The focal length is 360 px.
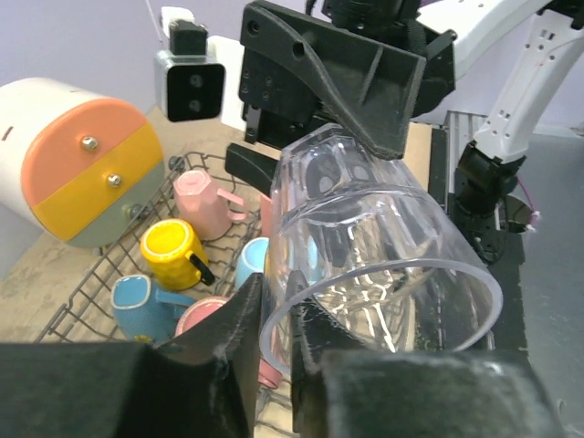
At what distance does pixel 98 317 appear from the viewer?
1.843 feet

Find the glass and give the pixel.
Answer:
[383, 246]

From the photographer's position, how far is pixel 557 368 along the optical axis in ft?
1.560

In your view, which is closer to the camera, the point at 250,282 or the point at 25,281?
the point at 250,282

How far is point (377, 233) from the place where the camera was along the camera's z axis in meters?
0.114

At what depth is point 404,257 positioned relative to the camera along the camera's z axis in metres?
0.105

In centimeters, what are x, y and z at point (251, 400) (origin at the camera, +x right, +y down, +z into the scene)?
(-1.3, 5.3, 10.5)

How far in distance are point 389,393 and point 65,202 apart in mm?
597

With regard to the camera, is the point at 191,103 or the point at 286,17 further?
the point at 191,103

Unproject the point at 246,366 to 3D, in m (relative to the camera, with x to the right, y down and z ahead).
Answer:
(-0.013, 0.038, 0.094)

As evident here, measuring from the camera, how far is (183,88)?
23.4 centimetres

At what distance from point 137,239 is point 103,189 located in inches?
3.74

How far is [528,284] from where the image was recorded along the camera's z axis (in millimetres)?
556

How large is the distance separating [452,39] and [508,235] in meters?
0.434

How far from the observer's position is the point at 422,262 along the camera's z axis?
106 mm

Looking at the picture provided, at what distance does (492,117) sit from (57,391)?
0.592 m

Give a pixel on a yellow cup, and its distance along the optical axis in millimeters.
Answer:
[172,251], 521 millimeters

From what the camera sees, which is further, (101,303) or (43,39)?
(43,39)

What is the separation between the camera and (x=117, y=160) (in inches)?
22.10
